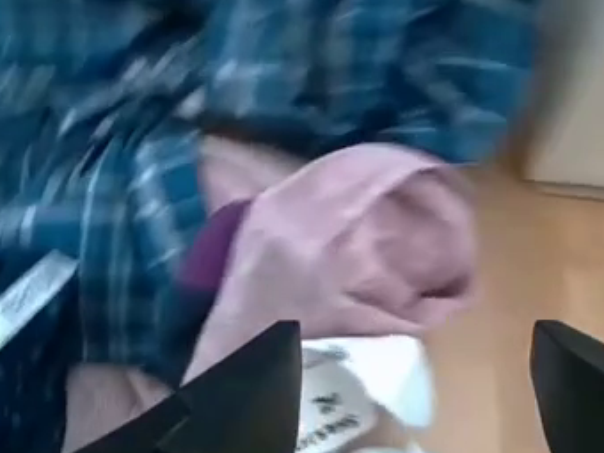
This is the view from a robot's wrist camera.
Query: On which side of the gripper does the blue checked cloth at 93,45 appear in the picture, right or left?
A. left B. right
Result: A
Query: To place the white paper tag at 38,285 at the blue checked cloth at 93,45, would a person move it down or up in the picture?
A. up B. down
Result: A
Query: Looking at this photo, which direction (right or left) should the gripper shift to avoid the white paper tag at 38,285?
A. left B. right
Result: B
